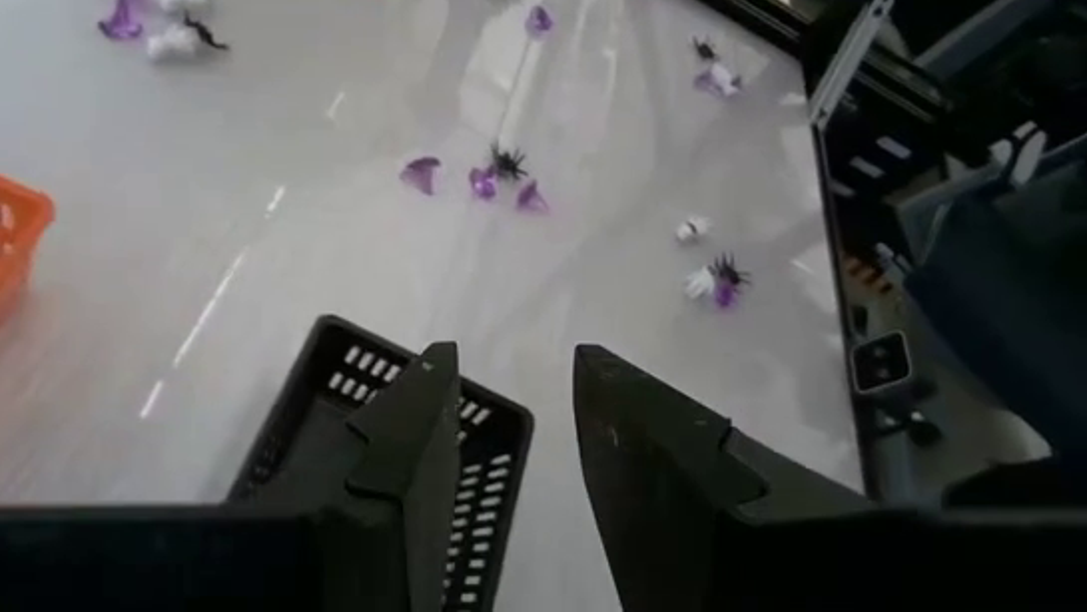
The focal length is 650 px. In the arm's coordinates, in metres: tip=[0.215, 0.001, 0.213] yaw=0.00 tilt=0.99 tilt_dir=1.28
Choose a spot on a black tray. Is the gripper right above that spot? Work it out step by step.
Black tray: pixel (495, 435)
Where the gripper would land: (281, 561)
Offset right in the image ≈ 0.089 m
Offset up in the image ≈ 0.056 m
Image right, in the arm's axes = (cos(yaw), sin(yaw)) = (cos(0.00), sin(0.00)) = (1.000, 0.000)
Image up, in the arm's axes = (-sin(yaw), cos(yaw)) = (0.000, 1.000)
Move = offset right × image right + offset up × image up = 0.089 × (1.000, 0.000) + 0.056 × (0.000, 1.000) = (0.089, 0.056) m
Target = tip + move = (0.215, 0.001) + (0.089, 0.056) = (0.304, 0.057) m
Length of the move = √(0.089² + 0.056²) = 0.105 m
Lined up (within 0.02 m)? 0.105 ≥ 0.02, so no
